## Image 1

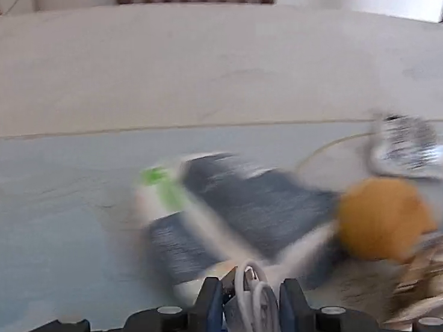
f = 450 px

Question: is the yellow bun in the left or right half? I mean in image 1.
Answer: Right.

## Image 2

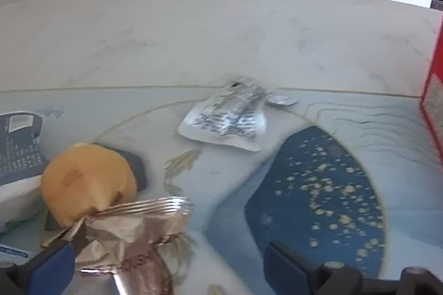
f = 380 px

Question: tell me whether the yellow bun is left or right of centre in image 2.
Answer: Left.

